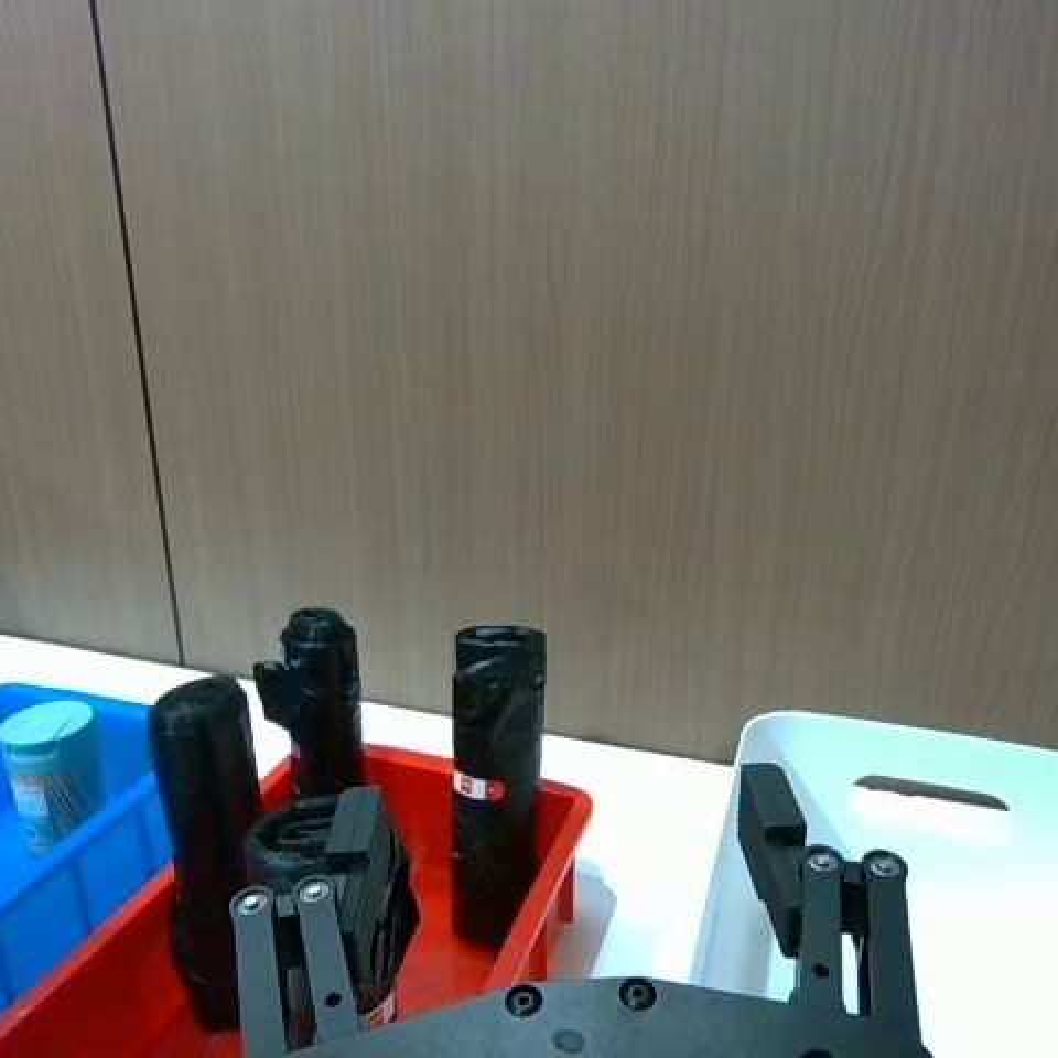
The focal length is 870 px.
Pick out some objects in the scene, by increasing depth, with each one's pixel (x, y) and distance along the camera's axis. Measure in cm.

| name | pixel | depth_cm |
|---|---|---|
| black plastic bag roll | [199, 732] | 35.4 |
| black plastic bag roll | [499, 675] | 41.4 |
| black plastic bag roll | [314, 693] | 44.3 |

